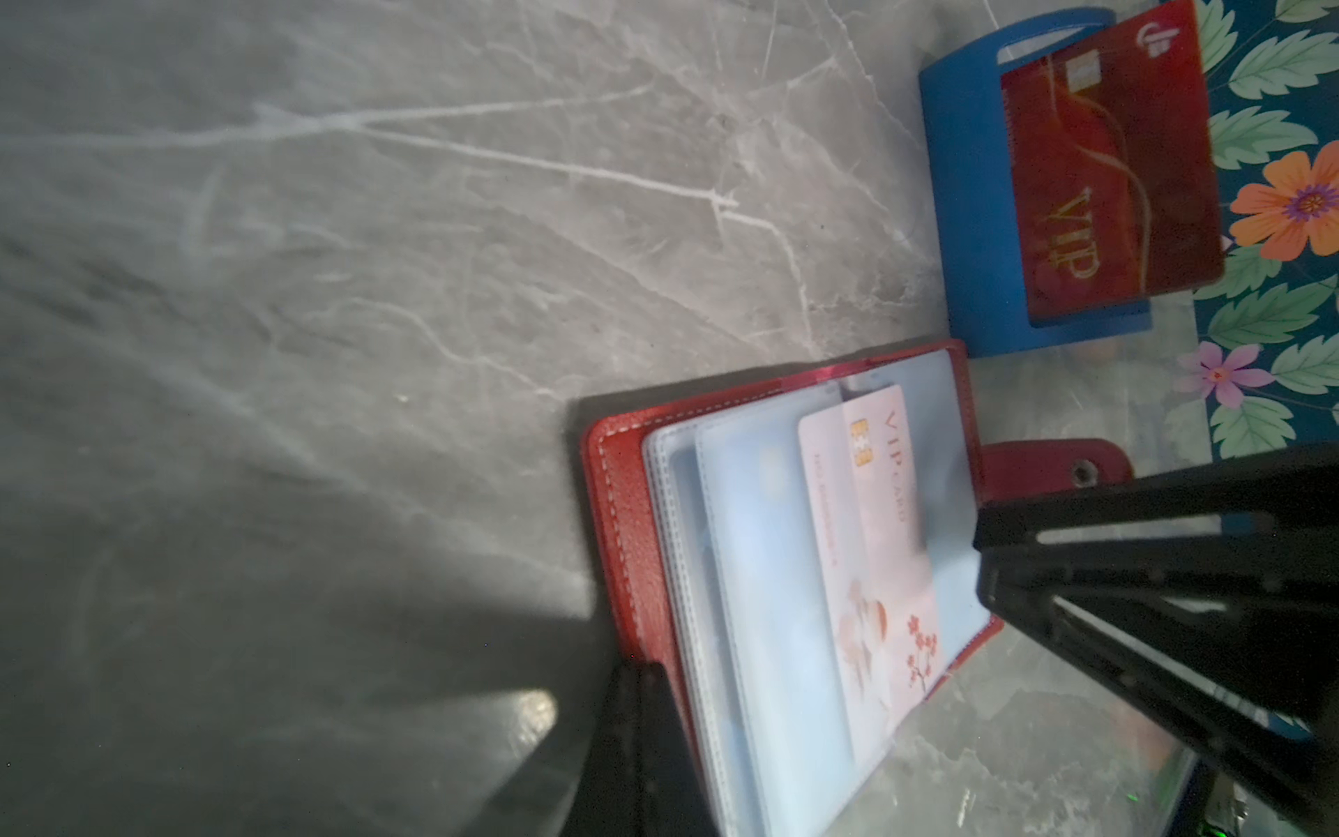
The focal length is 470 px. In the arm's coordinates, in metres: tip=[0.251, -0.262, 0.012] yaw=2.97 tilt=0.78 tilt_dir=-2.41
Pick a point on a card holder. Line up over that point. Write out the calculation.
Card holder: at (624, 508)
Spot straight below the gripper: (626, 682)
Error right in the image ≈ -0.005 m
Error up in the image ≈ 0.035 m
Image right, in the arm's axes = (cos(yaw), sin(yaw)) = (cos(2.97), sin(2.97)) = (-0.985, 0.171)
Image up, in the arm's axes = (-sin(yaw), cos(yaw)) = (-0.171, -0.985)
Move = error right × image right + error up × image up = -0.005 × (-0.985, 0.171) + 0.035 × (-0.171, -0.985) = (-0.001, -0.035) m
Goal = tip + move = (0.251, -0.262) + (-0.001, -0.035) = (0.250, -0.297) m
Distance to move = √((-0.001)² + (-0.035)²) = 0.035 m
Lined up already (within 0.02 m)? 0.035 ≥ 0.02, so no
